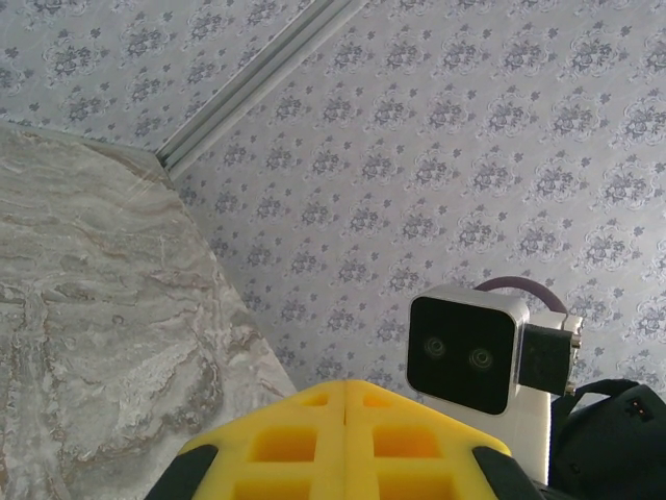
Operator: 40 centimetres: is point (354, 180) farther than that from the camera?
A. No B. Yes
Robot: B. Yes
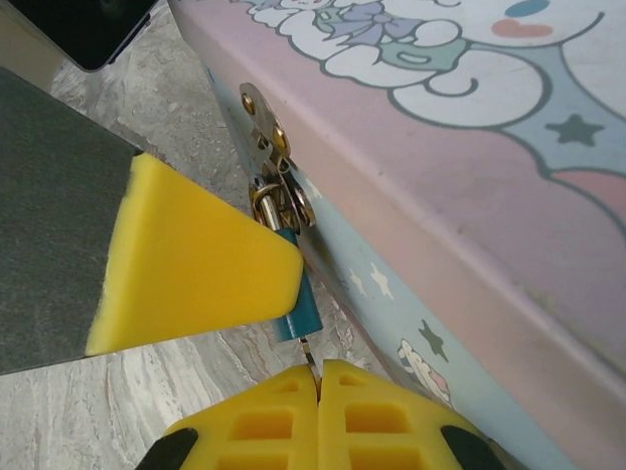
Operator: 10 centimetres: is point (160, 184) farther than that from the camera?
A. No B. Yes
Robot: A. No
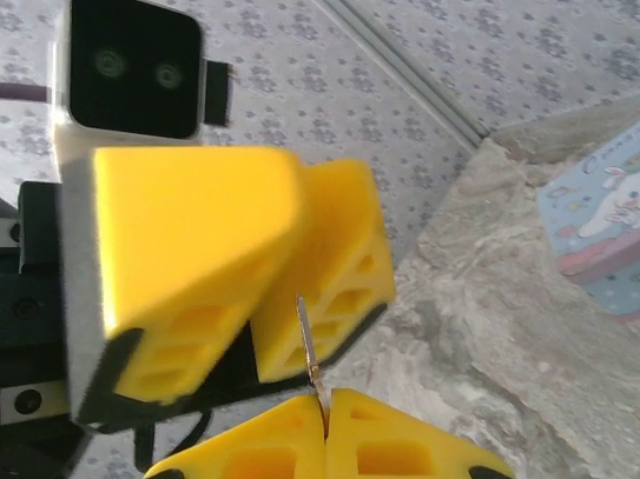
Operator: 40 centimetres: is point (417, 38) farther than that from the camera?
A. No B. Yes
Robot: B. Yes
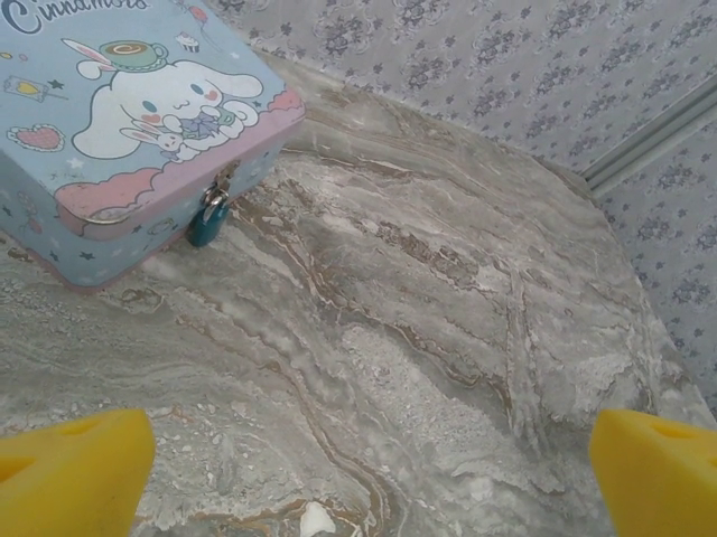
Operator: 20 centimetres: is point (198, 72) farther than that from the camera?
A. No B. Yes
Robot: B. Yes
